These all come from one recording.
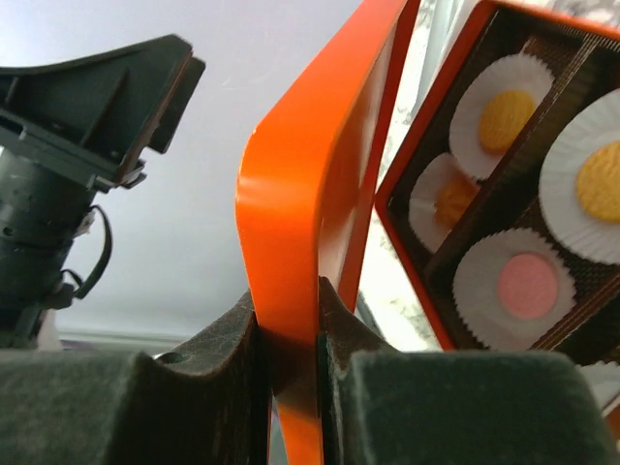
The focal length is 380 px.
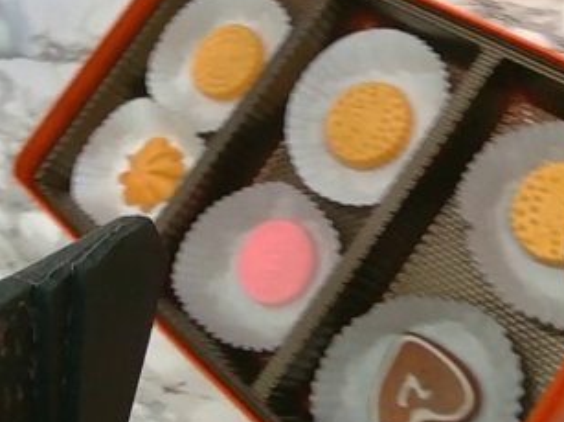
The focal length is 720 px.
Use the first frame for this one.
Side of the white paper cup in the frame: right.
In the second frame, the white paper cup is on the left.
